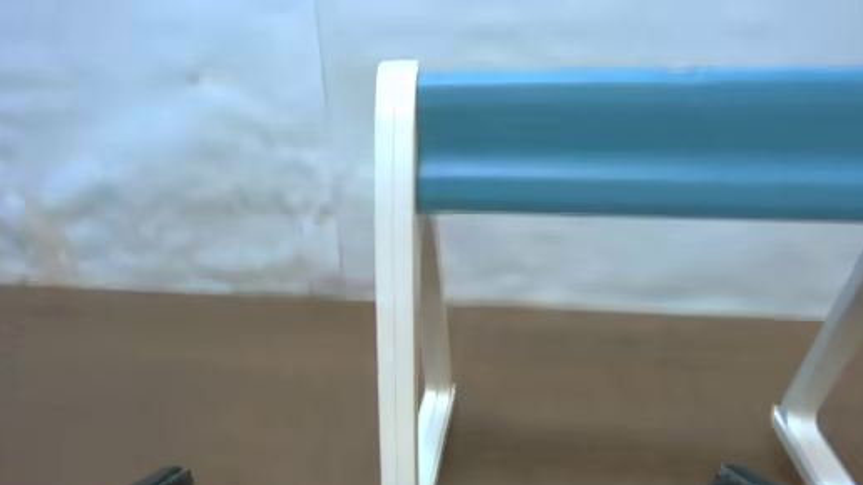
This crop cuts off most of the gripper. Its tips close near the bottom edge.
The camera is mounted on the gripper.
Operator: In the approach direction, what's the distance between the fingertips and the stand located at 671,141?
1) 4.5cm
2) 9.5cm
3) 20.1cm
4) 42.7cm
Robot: 3) 20.1cm
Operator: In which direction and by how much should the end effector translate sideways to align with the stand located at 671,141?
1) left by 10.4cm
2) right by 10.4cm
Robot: 2) right by 10.4cm
